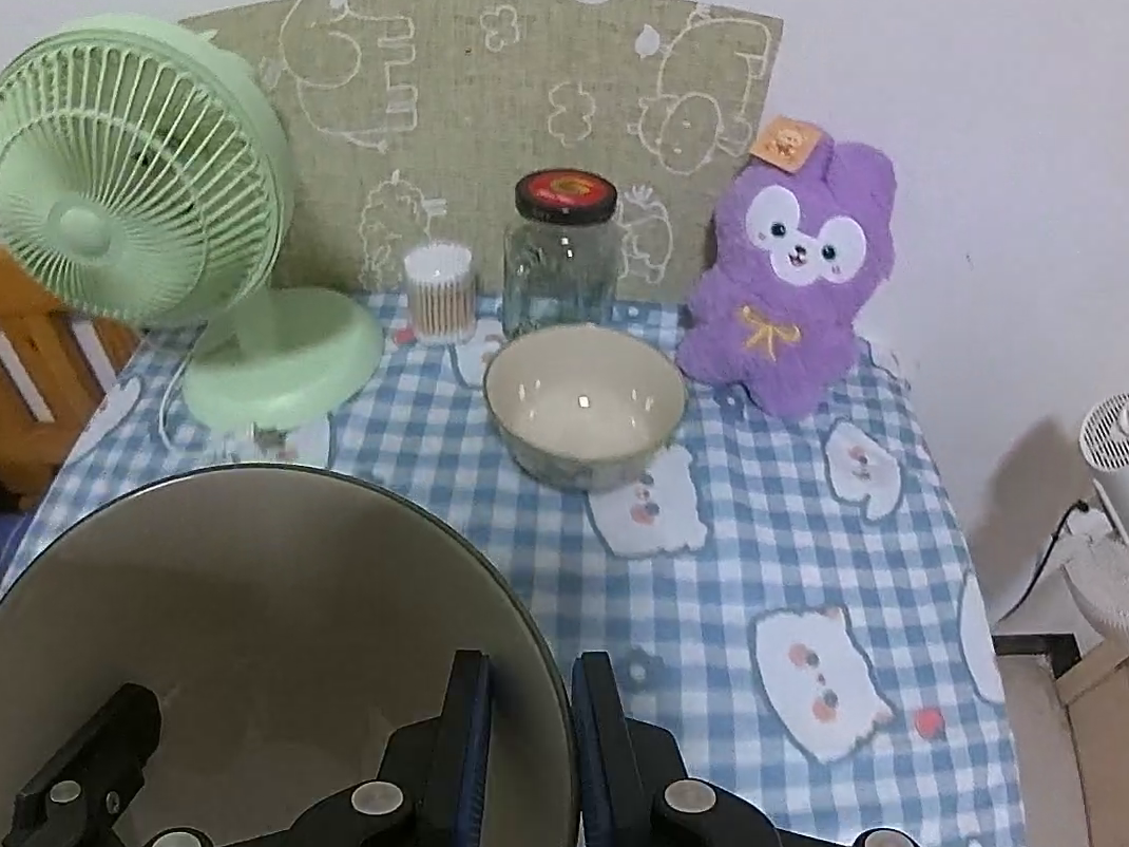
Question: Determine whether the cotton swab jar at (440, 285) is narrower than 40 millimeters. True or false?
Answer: false

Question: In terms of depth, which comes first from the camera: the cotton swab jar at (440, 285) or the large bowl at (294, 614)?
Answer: the large bowl

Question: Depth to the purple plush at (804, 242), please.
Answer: 400 millimeters

